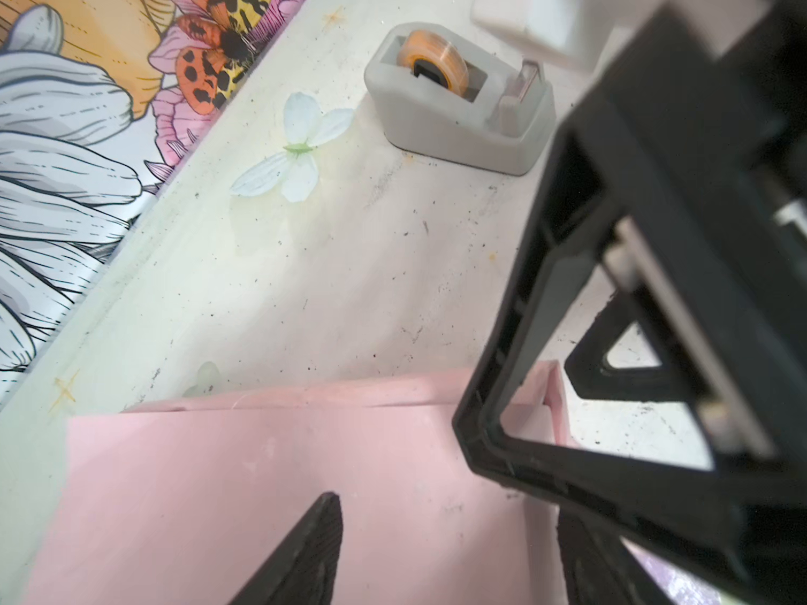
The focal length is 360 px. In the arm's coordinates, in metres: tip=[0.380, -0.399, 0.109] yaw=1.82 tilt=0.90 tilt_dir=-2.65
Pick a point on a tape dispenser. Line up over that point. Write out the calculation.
Tape dispenser: at (451, 122)
Going straight down, the gripper lands at: (503, 496)
Gap right in the picture ≈ -0.013 m
Gap up in the picture ≈ 0.195 m
Picture right, in the arm's axes = (cos(yaw), sin(yaw)) = (cos(1.82), sin(1.82)) = (-0.247, 0.969)
Picture up, in the arm's axes = (-sin(yaw), cos(yaw)) = (-0.969, -0.247)
Move = gap right × picture right + gap up × picture up = -0.013 × (-0.247, 0.969) + 0.195 × (-0.969, -0.247) = (-0.186, -0.061) m
New position = tip + move = (0.380, -0.399) + (-0.186, -0.061) = (0.194, -0.460) m
Distance to move = √((-0.186)² + (-0.061)²) = 0.196 m
Lined up to begin with (within 0.02 m)? 0.196 ≥ 0.02, so no
